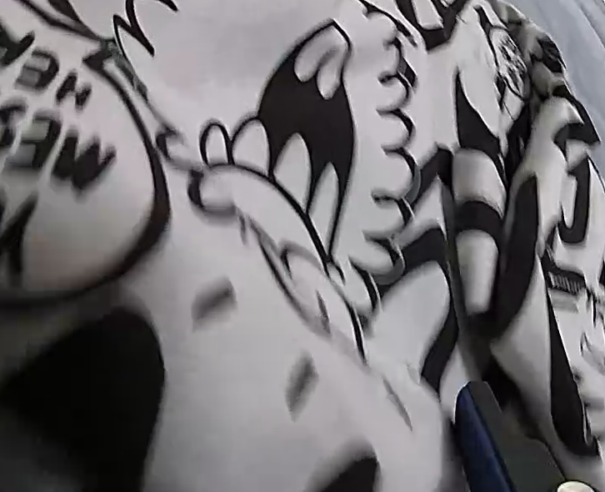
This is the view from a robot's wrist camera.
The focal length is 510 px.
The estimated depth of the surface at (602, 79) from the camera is 59.3 cm.
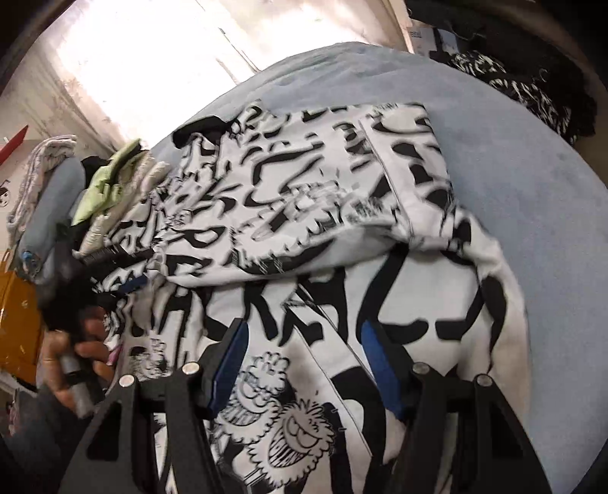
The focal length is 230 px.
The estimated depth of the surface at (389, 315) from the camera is 13.0 cm.
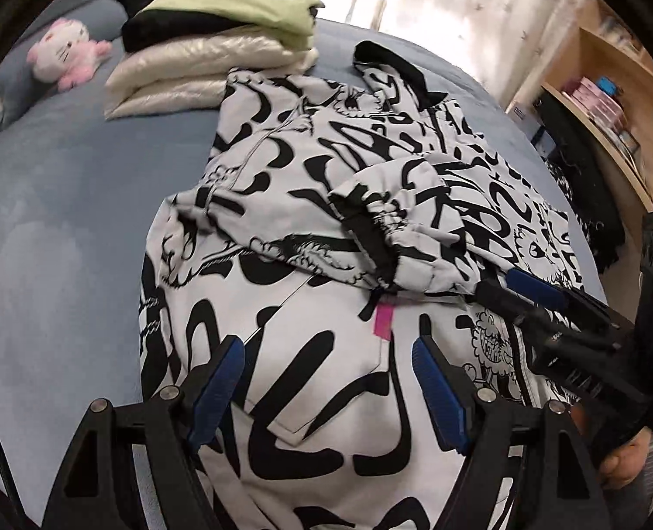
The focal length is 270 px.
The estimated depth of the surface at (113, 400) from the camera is 11.8 cm.
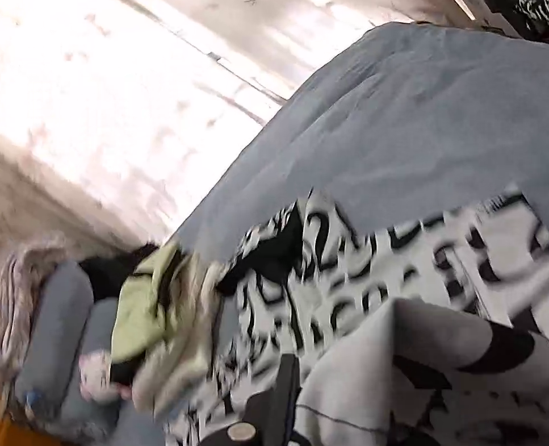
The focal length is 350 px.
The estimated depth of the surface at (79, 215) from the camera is 155.5 cm.
